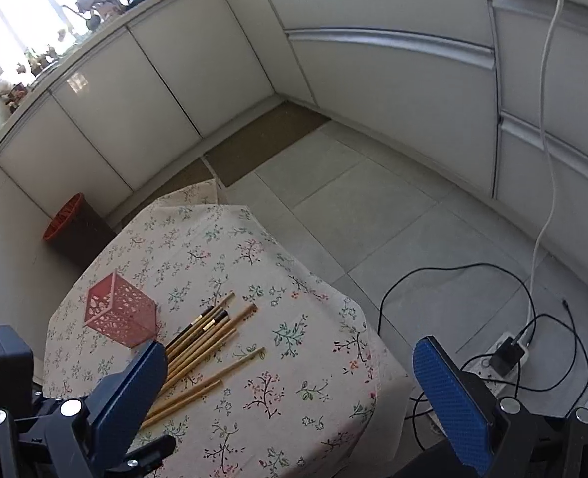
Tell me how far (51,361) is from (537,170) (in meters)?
1.077

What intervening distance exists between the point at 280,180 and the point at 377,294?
544 millimetres

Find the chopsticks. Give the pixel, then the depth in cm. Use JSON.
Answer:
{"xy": [207, 352], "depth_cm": 37.3}

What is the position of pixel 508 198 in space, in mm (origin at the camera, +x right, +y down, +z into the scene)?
(430, -89, 504)

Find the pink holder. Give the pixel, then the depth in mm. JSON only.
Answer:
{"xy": [120, 315], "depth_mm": 380}

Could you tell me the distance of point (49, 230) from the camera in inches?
39.84

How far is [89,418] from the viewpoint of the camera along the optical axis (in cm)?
5.9

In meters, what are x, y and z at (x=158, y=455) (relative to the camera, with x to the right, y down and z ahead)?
(-0.095, 0.149, 0.159)

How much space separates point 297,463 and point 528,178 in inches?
22.19

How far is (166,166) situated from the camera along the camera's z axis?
52.01 inches

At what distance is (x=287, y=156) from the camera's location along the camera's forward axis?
109.6cm

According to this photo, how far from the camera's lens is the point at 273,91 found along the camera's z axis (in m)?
1.345

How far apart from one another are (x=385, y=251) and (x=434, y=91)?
37.5cm

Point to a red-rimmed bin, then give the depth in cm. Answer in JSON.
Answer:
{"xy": [71, 228], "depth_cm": 94.9}

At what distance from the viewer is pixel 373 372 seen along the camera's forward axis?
0.286m

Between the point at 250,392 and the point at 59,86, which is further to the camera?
the point at 59,86

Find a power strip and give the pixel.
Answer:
[494, 384]

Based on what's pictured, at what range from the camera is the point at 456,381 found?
0.077 metres

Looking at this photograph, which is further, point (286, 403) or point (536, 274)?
point (536, 274)

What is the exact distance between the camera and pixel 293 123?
124.4 cm

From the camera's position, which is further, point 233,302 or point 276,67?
point 276,67
